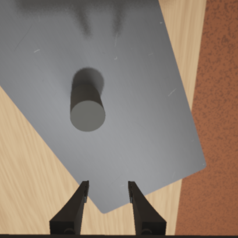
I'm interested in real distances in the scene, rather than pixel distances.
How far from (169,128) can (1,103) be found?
28.3cm

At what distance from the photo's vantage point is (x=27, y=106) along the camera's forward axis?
0.316 meters

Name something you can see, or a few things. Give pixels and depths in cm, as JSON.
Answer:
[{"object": "cylinder", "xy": [86, 108], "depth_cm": 26.6}]

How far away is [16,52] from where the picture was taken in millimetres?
279

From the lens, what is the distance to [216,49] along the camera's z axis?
109.7 cm

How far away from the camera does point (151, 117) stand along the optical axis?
1.206 feet

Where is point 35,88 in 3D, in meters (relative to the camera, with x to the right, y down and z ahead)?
(-0.123, -0.045, 0.306)

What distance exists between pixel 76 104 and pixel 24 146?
151 mm

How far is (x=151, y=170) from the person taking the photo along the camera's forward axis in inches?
16.78

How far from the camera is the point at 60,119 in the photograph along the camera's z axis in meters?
0.336

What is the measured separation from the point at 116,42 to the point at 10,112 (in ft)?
0.627

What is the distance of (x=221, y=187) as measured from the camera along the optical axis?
1.620 metres

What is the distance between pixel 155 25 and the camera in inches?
11.79

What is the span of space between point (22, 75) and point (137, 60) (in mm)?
167

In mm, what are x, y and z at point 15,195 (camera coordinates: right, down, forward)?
(-198, 146, 392)
